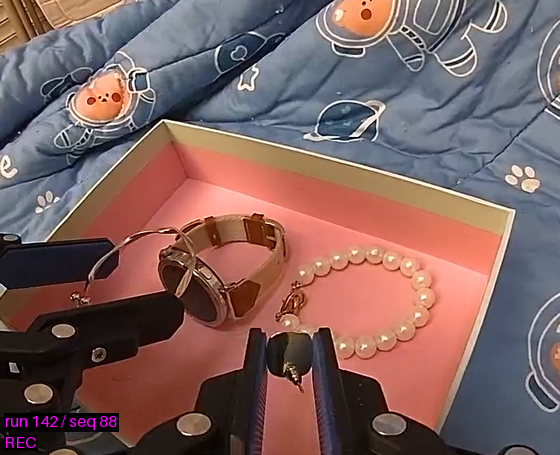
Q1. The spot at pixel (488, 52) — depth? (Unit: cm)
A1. Somewhere near 21.4 cm.

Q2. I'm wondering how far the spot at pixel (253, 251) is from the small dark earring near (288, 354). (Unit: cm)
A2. Roughly 12.0 cm in a straight line.

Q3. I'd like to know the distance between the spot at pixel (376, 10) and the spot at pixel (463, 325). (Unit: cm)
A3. Estimated: 18.0 cm.

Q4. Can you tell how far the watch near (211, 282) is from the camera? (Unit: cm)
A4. 18.4 cm, roughly.

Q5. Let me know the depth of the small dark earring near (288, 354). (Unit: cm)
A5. 11.7 cm or so.

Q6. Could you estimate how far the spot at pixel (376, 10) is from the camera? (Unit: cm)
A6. 22.7 cm or so.

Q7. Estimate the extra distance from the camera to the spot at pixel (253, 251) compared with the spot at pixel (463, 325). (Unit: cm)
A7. That's about 5.0 cm.

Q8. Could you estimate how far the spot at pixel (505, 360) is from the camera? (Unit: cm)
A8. Maybe 16.7 cm.

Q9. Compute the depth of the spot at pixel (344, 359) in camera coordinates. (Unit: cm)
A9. Looks like 18.4 cm.

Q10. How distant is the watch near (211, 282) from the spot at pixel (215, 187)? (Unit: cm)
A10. I'd say 9.9 cm.

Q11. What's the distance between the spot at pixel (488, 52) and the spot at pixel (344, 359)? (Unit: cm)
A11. approx 18.7 cm

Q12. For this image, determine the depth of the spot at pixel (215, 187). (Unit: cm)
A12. I'd estimate 27.0 cm.

